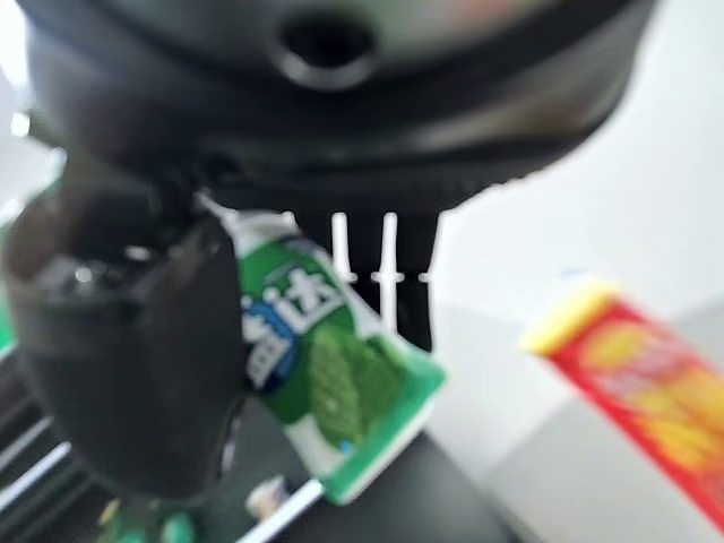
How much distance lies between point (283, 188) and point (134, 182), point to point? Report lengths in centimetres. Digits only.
2.7
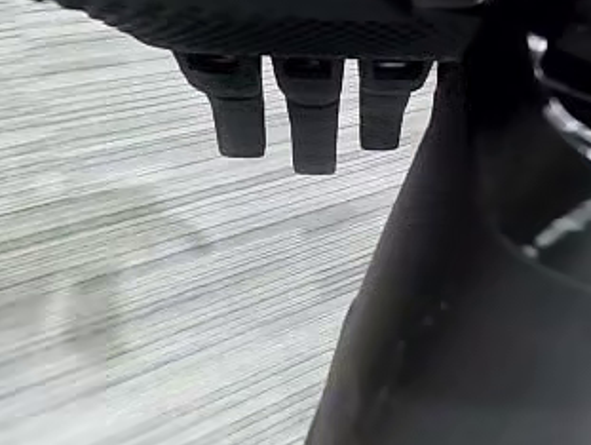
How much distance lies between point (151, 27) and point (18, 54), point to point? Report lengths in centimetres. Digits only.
58.5
